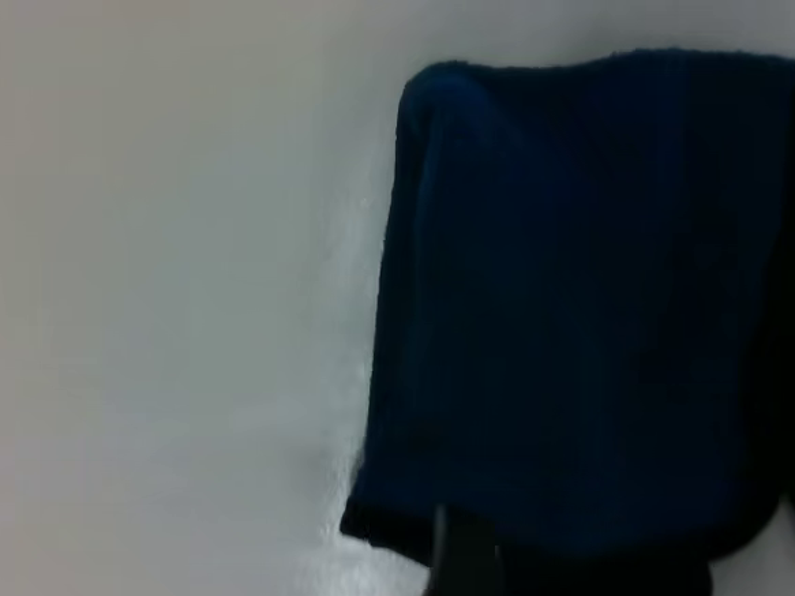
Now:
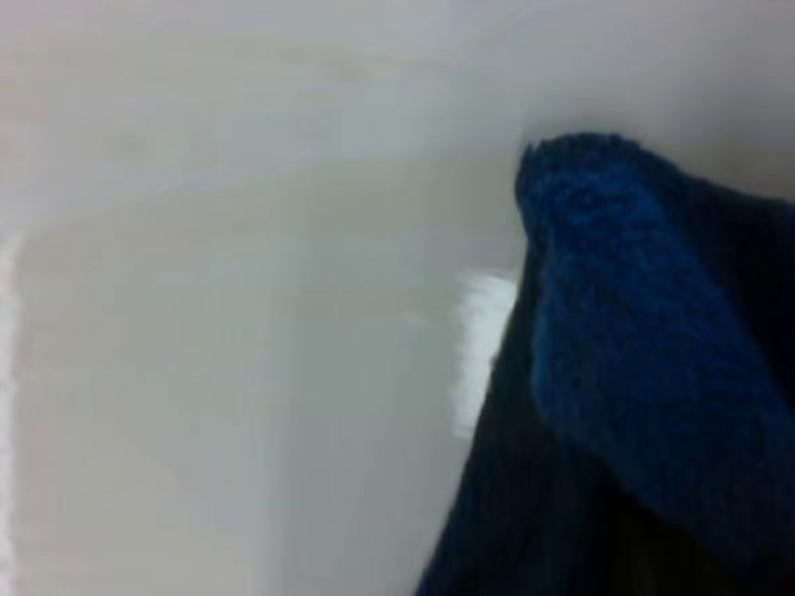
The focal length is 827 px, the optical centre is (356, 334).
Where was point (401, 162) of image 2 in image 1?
out of view
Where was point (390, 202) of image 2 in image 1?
out of view
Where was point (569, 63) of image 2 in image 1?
out of view
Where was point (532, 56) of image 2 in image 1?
out of view
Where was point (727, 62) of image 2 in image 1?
out of view
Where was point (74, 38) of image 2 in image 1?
out of view
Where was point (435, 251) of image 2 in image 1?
out of view
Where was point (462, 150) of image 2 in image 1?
out of view
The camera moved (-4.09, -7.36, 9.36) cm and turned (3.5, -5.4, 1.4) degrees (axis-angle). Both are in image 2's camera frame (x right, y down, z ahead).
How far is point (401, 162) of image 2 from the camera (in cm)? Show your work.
In image 1: out of view, so can't triangulate
Depth by eye: about 13.3 cm
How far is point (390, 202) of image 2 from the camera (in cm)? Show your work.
In image 1: out of view, so can't triangulate
Depth by eye: about 13.4 cm
